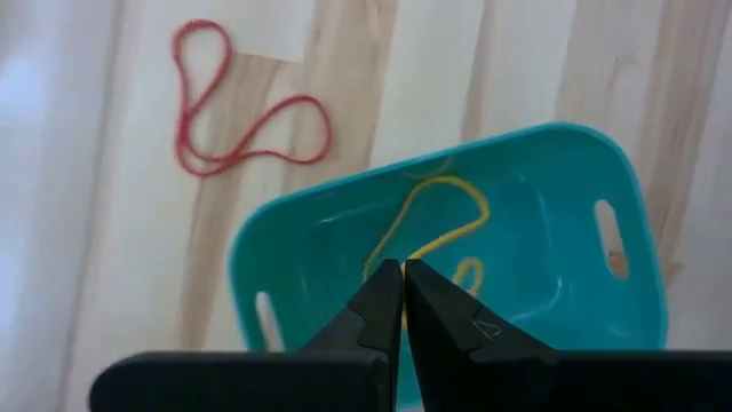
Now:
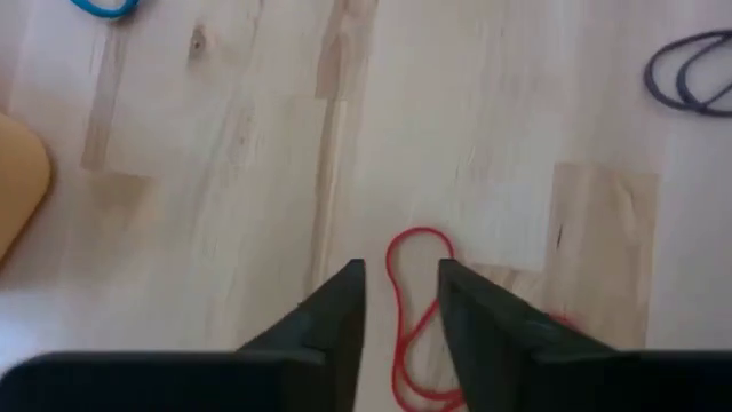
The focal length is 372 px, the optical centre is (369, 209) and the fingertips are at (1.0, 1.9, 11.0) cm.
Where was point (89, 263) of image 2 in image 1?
out of view
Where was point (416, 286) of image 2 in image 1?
[199, 71]
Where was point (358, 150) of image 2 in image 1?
out of view
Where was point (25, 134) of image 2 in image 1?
out of view
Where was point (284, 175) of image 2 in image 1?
out of view
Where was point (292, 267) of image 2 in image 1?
[95, 48]
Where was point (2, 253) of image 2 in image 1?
out of view
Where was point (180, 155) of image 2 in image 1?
out of view
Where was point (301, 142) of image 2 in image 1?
out of view
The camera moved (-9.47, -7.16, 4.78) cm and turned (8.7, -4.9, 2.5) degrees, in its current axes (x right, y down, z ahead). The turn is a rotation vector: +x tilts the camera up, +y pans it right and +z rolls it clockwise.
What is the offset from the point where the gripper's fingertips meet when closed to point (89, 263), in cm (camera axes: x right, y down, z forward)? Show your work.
In image 1: out of view, so can't triangulate
Depth by eye ~ 17.2 cm
Right of the camera ~ -13.1 cm
Down from the camera ~ 2.5 cm
From the fingertips = (right, down, depth) - fingertips = (-13.1, 2.5, 17.2) - (1.0, 1.9, 11.0) = (-14.1, 0.6, 6.2) cm
If I closed now, would that point be between the fingertips? no
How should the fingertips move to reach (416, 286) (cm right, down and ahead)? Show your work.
In image 1: (199, 71)
Lens distortion: small
With the camera's turn undone = (199, 71) rotated by (-8.7, 4.9, -2.5) degrees = (238, 142)
Disparity in x = 238 - 416 = -178 px
Pixels from centre = 238 - 369 = -131 px
Depth = (focal length * move right - pixels from centre * move ahead) / disparity = (372 * (-9.47) - (-131) * 4.78) / (-178) = (-3522.84 - (-626.18)) / (-178) = -2896.66 / (-178) = 16.3 cm
Right of the camera = (x - centre x) * depth / focal length = (416 - 369) * 16.3 / 372 = 2.1 cm
Down from the camera = (y - centre y) * depth / focal length = (286 - 209) * 16.3 / 372 = 3.4 cm
From the fingertips = (right, down, depth) - fingertips = (2.1, 3.4, 16.3) - (1.0, 1.9, 11.0) = (1.1, 1.5, 5.3) cm
If I closed now, would that point be between the fingertips? no
